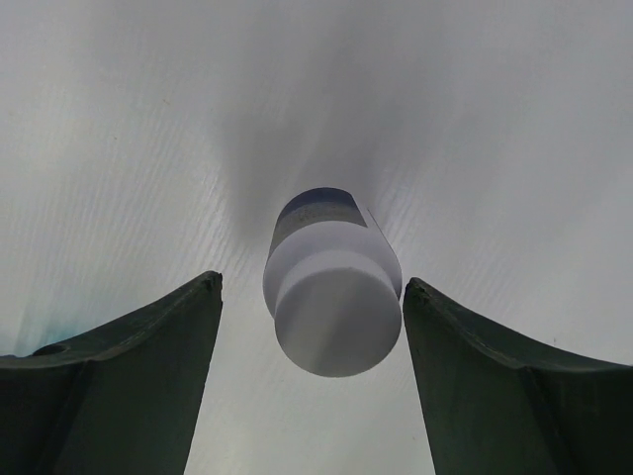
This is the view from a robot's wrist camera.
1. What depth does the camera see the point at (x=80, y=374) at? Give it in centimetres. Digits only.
6.3
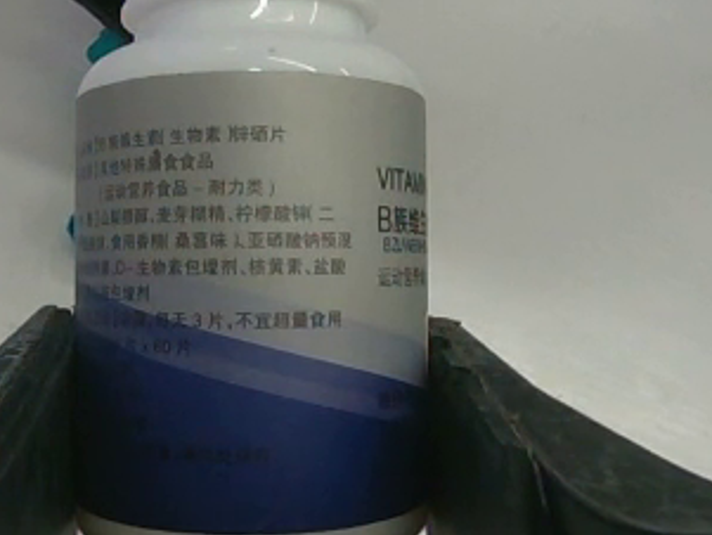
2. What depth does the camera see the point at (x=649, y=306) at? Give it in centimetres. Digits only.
38.1
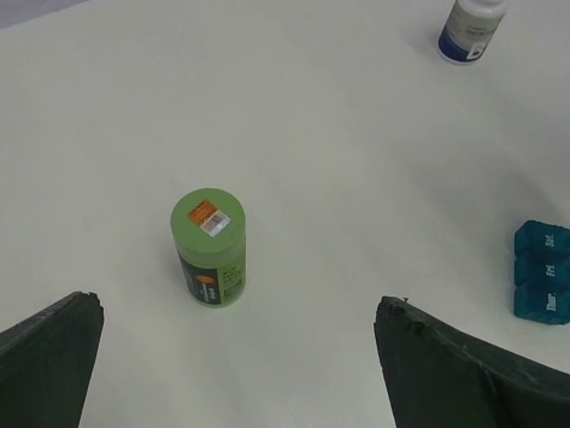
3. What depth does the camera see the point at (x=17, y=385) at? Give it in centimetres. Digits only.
8.9
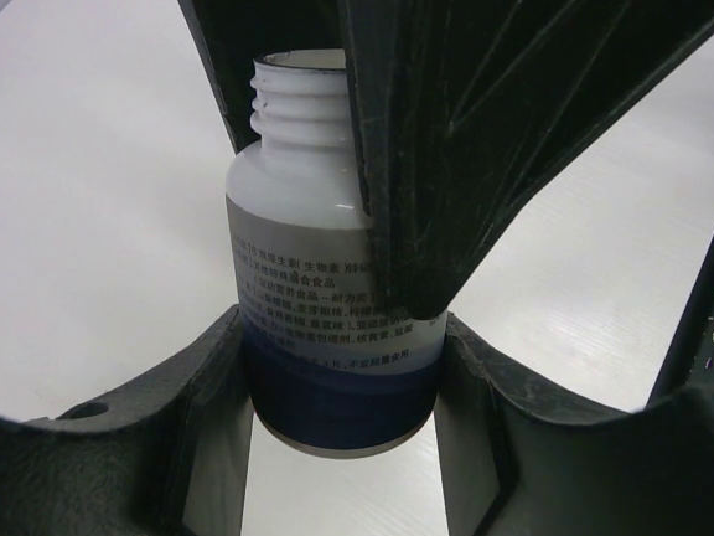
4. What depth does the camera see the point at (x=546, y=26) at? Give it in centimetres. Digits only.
6.4
